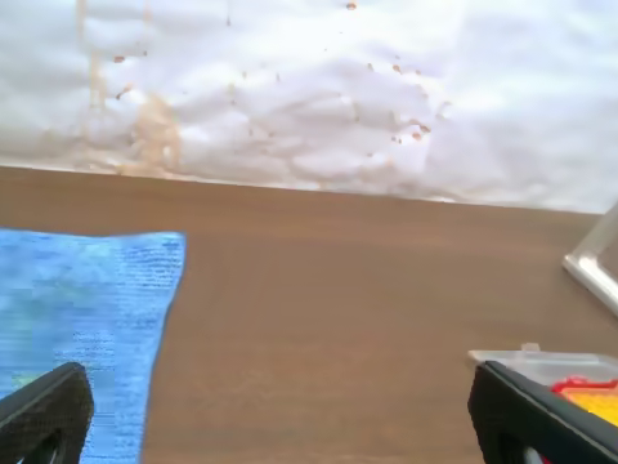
Q: Camera-to-point at 240,223 range?
A: about 50.6 centimeters
Q: Is the point at 435,248 nearer than 30 centimeters to the camera or not?
A: nope
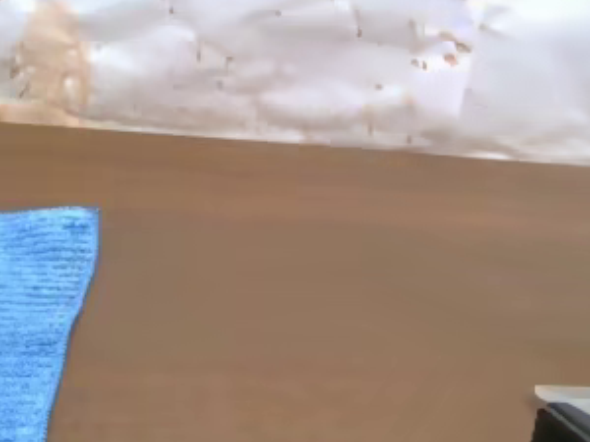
Q: Camera-to-point at 174,277 range?
A: about 41.0 centimeters
Q: Is the point at 439,356 nearer than 20 centimeters to the camera or not?
A: nope
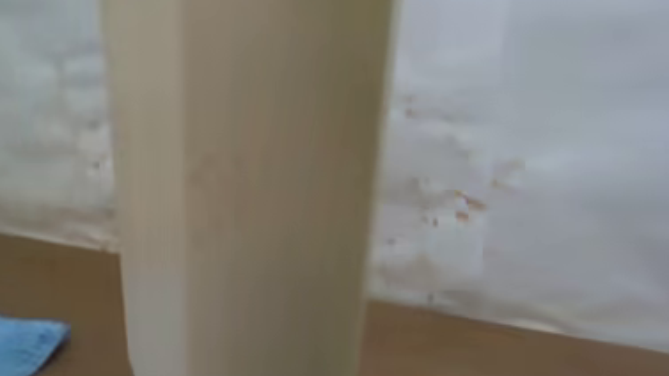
Q: Camera-to-point at 559,373 range?
A: about 46.6 centimeters
Q: Is the point at 467,350 nearer than 100 centimeters to the camera or not?
A: yep
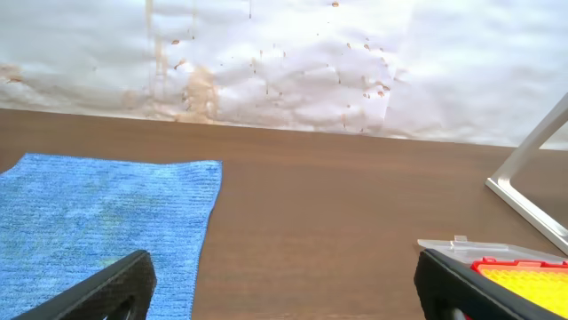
Q: Camera-to-point at 19,116 range?
A: about 55.0 centimeters
Q: Is the point at 103,191 nearer than 71 centimeters to the camera or not?
A: yep
